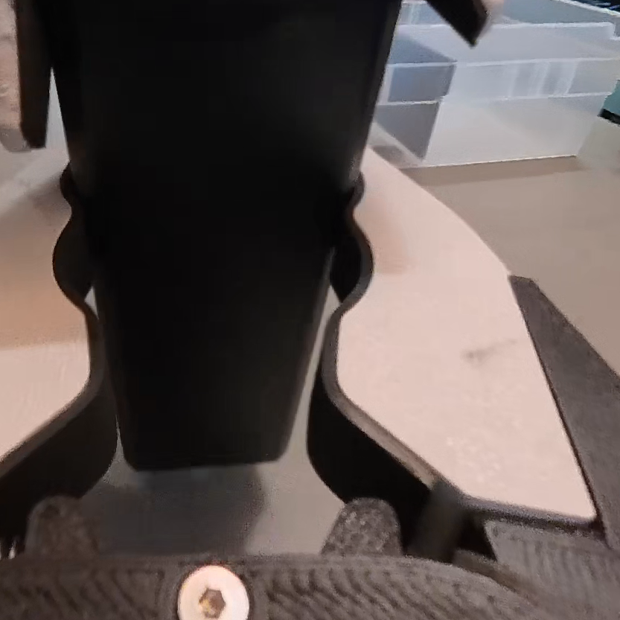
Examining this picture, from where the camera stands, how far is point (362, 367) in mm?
81

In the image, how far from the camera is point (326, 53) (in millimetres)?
82

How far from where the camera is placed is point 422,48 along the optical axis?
35.4 centimetres

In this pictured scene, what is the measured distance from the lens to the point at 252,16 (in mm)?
74

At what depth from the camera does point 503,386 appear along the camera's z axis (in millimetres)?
82

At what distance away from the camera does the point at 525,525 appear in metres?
0.070

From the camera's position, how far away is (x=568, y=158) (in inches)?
18.56

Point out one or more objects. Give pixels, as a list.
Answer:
- clear bin (504, 91)

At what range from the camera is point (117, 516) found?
0.193 m
